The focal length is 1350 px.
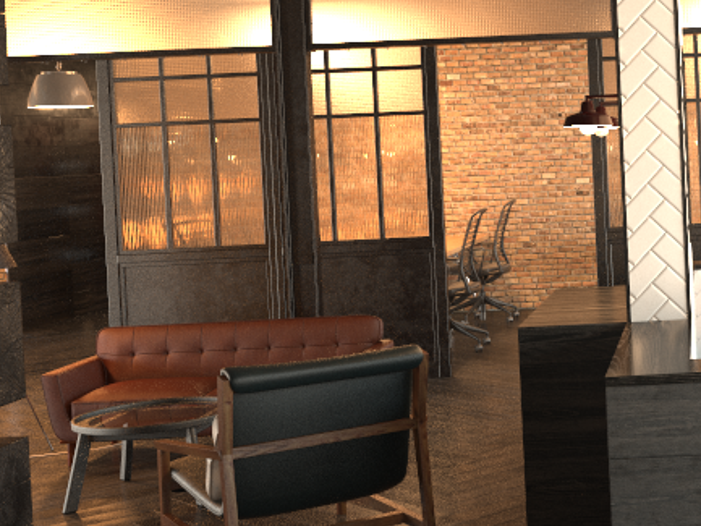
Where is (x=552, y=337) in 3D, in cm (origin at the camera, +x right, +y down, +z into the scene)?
(73, 28, 495)

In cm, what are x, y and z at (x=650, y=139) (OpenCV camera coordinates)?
(106, -44, 479)

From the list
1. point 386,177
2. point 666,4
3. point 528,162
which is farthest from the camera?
point 528,162

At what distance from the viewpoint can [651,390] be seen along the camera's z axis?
3709 mm

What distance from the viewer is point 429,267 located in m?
9.20

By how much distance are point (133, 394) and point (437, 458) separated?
159 centimetres

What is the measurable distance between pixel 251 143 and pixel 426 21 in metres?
1.86

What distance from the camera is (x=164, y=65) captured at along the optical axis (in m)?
9.53

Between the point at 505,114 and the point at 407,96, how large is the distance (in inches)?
147

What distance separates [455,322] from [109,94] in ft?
9.56

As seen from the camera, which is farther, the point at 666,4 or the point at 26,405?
the point at 26,405

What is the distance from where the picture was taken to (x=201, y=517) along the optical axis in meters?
6.13

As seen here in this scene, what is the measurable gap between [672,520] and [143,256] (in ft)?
20.8

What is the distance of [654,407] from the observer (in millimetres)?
3710

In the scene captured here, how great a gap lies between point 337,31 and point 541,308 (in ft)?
10.4

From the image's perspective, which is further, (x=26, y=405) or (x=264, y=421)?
(x=26, y=405)

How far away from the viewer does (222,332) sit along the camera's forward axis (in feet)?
25.3

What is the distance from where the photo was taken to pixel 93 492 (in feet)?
22.4

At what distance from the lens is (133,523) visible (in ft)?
20.2

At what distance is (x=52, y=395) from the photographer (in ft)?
24.4

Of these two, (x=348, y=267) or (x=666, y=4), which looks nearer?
(x=666, y=4)

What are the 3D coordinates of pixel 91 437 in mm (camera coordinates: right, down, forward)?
(-1051, 745, 6471)

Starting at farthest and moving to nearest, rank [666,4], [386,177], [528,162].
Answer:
[528,162] > [386,177] > [666,4]
